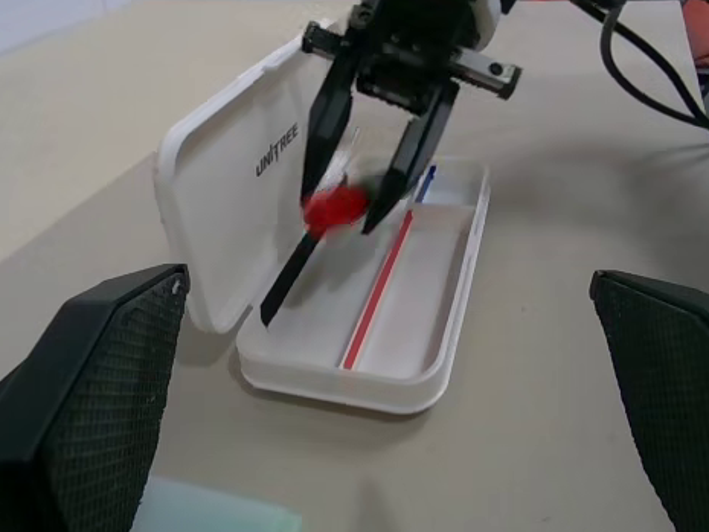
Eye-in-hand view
Operator: What's the range from the camera to the red marker at (334, 208)? Tell me briefly.
Robot: Depth: 26 cm.
Operator: What's the distance from my viewpoint to pixel (348, 403)? Tell me briefly.
Robot: 22 cm.
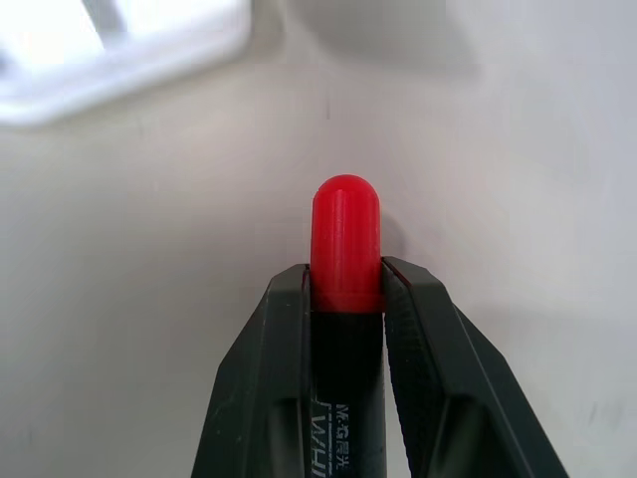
Operator: What's the range from the camera to the red marker at (345, 248)? Tell me briefly.
Robot: Depth: 9 cm.
Operator: What's the distance from my viewpoint to pixel (199, 73)? Tell me briefly.
Robot: 12 cm.
